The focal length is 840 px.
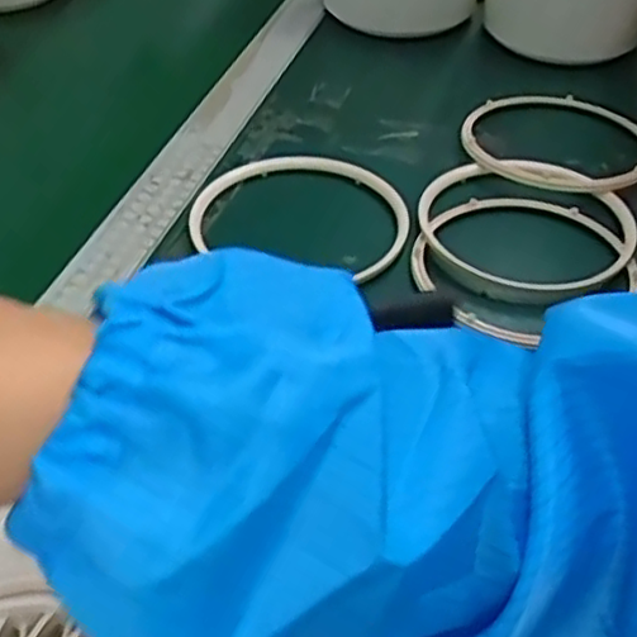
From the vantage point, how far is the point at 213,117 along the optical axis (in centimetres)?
63.2

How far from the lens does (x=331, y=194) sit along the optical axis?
0.576m

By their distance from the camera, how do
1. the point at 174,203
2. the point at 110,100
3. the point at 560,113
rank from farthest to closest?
the point at 110,100 > the point at 560,113 > the point at 174,203

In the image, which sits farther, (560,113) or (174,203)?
(560,113)

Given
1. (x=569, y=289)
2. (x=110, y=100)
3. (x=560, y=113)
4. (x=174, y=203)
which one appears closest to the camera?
(x=569, y=289)

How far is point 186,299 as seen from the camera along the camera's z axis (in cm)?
20.3

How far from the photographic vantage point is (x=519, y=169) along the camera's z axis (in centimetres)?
57.1

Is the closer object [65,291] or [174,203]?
[65,291]

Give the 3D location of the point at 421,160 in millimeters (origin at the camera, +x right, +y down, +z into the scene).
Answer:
(75, -114, 609)

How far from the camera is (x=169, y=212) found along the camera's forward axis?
55.0 cm

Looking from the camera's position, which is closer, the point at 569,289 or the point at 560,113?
the point at 569,289

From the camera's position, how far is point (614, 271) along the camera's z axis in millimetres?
500

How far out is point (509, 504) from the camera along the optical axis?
244mm

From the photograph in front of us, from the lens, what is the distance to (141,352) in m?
0.180

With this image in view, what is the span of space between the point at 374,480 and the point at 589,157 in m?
0.485

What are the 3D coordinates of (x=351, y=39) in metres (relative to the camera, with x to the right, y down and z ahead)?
(0.030, -0.244, 0.742)

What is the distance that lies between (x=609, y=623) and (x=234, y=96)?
511mm

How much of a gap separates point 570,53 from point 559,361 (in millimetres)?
587

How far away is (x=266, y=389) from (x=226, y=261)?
2.16 inches

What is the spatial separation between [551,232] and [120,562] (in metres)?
0.430

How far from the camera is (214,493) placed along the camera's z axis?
0.561 ft

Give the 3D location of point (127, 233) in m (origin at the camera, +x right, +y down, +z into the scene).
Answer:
(-0.119, -0.053, 0.532)

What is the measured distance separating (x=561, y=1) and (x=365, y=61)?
0.167 meters
